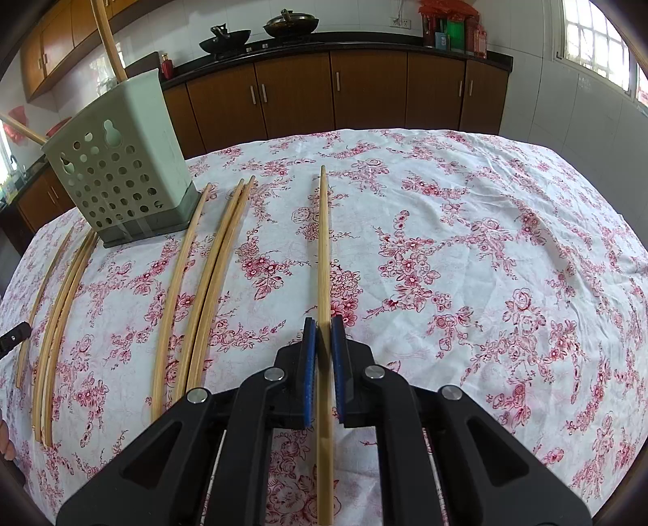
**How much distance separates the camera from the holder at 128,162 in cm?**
Looks like 14.1 centimetres.

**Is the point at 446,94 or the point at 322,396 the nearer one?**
The point at 322,396, I think.

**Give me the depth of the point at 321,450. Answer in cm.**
Approximately 9.0 centimetres.

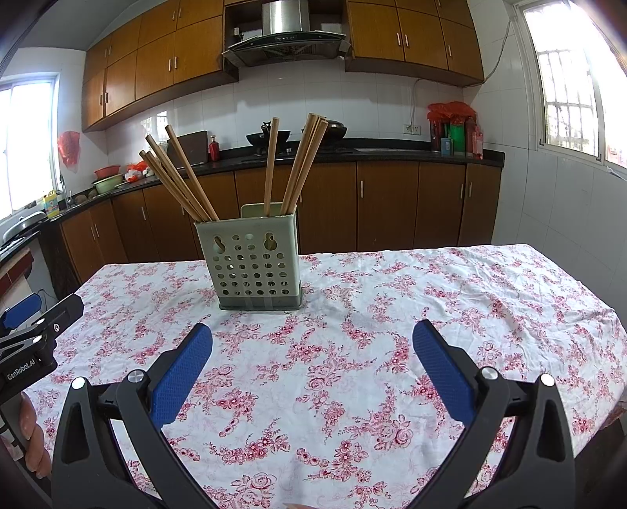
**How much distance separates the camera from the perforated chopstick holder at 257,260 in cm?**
Looks like 31.3 centimetres.

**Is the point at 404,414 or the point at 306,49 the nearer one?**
The point at 404,414, I think.

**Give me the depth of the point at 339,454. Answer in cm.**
Approximately 15.6 centimetres.

